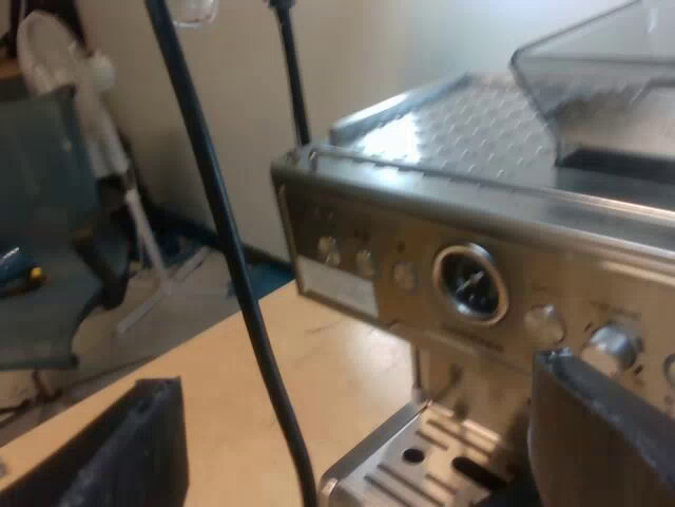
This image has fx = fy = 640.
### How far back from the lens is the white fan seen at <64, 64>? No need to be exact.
Close to 1819 mm.

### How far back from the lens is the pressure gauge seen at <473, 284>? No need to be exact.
Close to 316 mm.

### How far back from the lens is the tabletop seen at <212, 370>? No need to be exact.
Close to 767 mm.

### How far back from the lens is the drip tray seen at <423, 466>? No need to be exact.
Close to 516 mm.

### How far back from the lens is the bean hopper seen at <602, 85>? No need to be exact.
Close to 277 mm.

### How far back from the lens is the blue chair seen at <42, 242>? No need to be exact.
Close to 1575 mm.

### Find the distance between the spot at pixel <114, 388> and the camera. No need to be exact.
766 mm from the camera.

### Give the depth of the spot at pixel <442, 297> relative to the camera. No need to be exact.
Roughly 331 mm.

